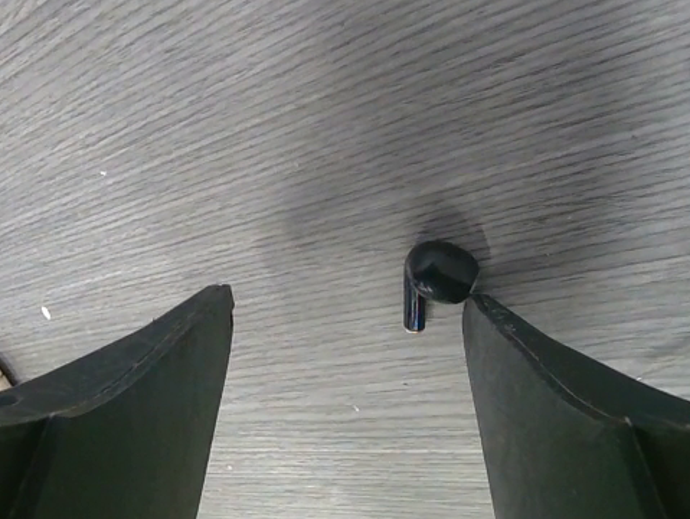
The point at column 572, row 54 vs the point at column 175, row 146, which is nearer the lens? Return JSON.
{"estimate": "point at column 572, row 54"}

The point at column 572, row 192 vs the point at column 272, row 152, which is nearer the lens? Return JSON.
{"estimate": "point at column 572, row 192"}

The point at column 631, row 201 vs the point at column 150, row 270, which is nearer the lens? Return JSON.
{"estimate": "point at column 631, row 201"}

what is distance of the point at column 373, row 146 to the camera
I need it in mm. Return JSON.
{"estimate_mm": 140}

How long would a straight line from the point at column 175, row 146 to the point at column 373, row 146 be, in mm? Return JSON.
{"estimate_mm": 62}

